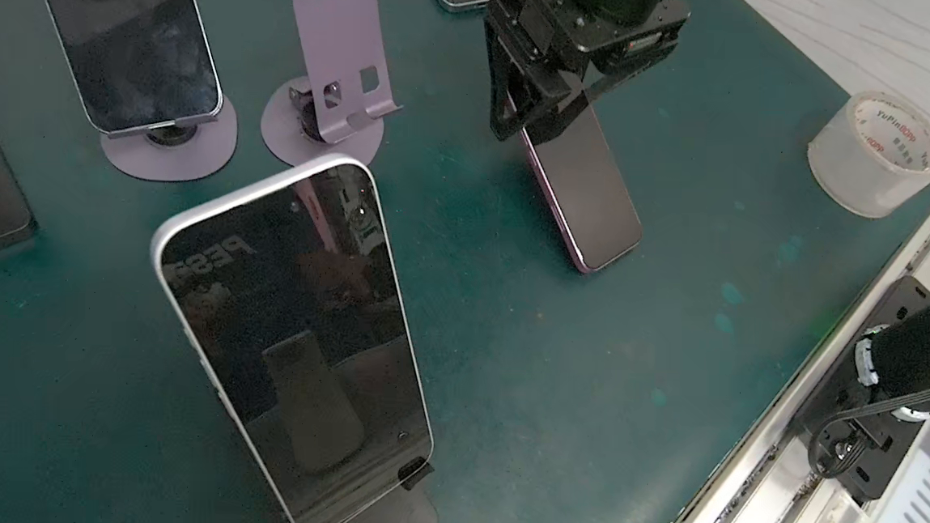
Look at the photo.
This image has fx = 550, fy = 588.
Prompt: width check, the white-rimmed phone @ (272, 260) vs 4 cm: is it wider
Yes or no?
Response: yes

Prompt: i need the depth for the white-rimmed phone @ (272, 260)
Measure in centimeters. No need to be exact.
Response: approximately 17 cm

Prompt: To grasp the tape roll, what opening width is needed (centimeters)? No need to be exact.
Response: approximately 11 cm

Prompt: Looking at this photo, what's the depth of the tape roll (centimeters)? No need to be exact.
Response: approximately 45 cm

